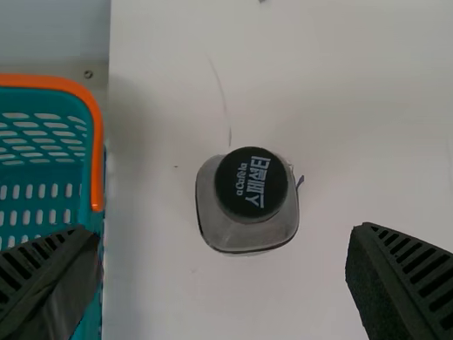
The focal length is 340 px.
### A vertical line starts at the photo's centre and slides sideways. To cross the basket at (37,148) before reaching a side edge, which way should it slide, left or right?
left

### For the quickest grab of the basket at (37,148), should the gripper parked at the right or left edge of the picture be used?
left

